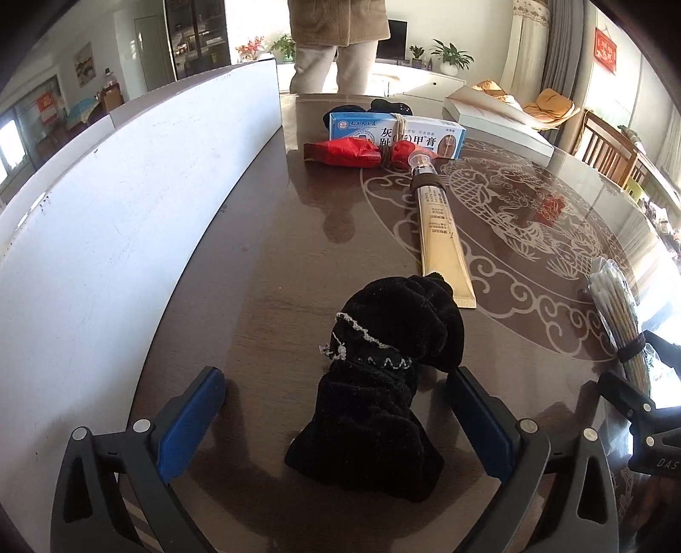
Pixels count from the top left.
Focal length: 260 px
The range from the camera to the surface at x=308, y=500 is 0.08 m.
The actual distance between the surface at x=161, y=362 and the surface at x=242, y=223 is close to 0.11 m.
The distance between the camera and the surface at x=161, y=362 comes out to 0.12 m.
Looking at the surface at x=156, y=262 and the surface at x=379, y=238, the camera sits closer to the surface at x=156, y=262.
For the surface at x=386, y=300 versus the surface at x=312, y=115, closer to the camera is the surface at x=386, y=300.
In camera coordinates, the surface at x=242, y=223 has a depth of 0.18 m.
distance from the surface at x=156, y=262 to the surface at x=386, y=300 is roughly 0.13 m
